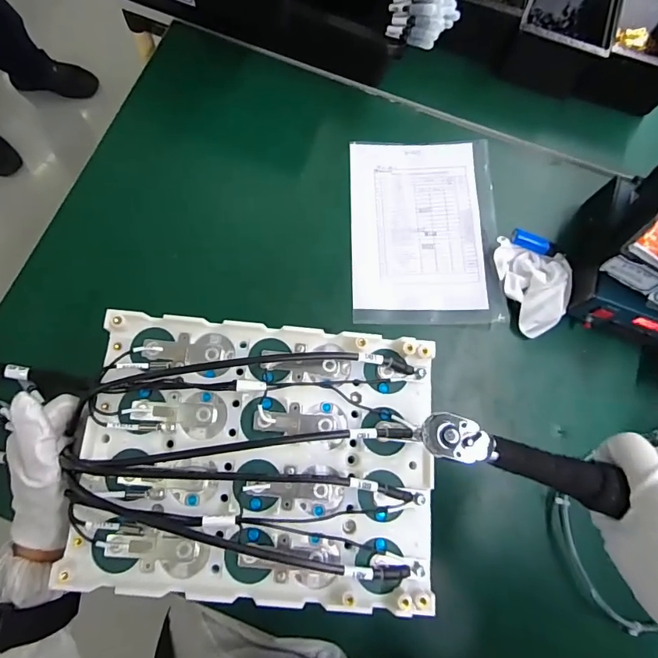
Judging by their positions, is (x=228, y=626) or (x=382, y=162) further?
(x=382, y=162)

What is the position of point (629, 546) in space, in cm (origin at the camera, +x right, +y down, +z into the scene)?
(16.8, 12.2, 26.5)

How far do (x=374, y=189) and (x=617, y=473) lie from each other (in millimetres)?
385

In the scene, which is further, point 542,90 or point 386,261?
point 542,90

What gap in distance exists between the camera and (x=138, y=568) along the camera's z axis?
0.281 meters

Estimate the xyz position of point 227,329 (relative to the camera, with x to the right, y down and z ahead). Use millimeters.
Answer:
(-75, 0, 321)

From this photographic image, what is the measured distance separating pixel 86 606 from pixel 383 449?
42.3 centimetres

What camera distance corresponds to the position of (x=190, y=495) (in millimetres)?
299

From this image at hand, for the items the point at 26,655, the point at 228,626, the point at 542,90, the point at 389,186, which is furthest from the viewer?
the point at 542,90

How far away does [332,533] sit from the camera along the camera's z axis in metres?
0.300

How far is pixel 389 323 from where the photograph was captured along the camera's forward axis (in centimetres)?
50.1

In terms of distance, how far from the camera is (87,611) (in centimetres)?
49.0

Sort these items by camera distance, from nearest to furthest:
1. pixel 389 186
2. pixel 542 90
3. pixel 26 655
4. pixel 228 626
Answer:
pixel 26 655, pixel 228 626, pixel 389 186, pixel 542 90

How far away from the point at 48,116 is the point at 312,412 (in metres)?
1.920

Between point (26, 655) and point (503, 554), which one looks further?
point (503, 554)

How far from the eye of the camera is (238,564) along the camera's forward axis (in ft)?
0.949

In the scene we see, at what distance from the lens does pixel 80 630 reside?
48.1 cm

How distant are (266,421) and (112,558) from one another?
0.426 feet

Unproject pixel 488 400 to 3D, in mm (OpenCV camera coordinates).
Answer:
(172, 77, 496)

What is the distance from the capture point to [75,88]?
1.497 metres

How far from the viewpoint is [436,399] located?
49.2 cm

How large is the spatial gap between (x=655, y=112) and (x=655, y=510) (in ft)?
1.857

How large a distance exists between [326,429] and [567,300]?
33.4cm
